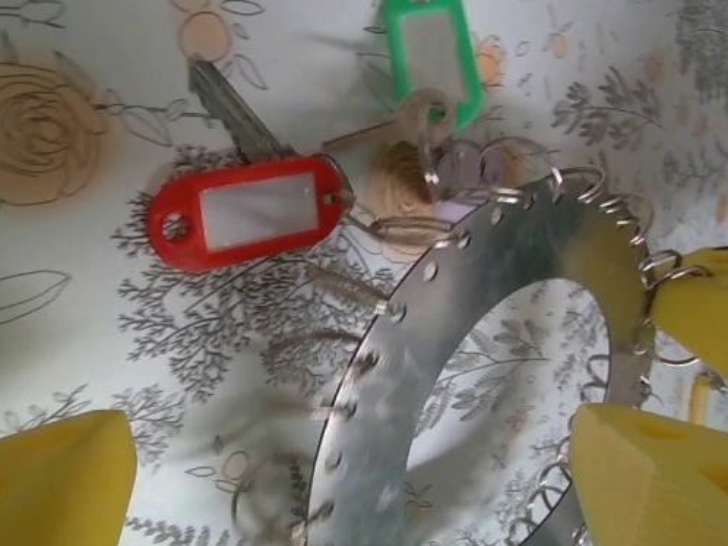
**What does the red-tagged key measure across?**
Around 2.1 centimeters across.

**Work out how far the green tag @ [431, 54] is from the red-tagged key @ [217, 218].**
8.2 centimeters or so.

